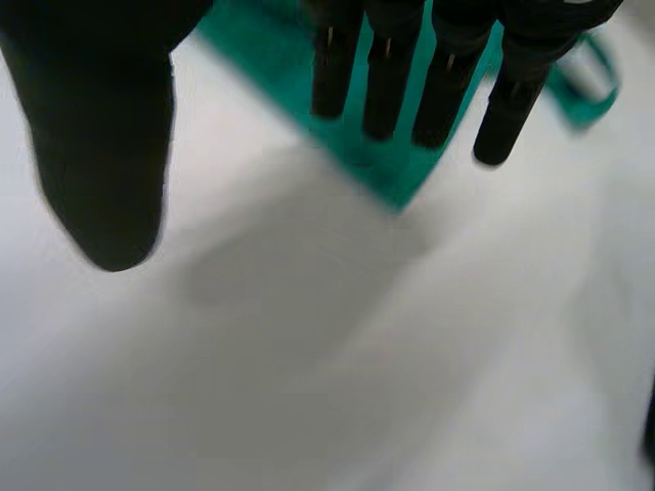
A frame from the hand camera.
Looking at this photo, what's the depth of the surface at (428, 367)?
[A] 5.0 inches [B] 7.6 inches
[B] 7.6 inches
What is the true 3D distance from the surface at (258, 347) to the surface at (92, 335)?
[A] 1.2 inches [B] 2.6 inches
[B] 2.6 inches
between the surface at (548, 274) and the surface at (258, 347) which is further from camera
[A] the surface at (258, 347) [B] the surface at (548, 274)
[B] the surface at (548, 274)
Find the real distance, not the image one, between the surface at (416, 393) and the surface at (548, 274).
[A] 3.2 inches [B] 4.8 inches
[B] 4.8 inches
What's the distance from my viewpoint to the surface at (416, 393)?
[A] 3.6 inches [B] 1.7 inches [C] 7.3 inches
[C] 7.3 inches
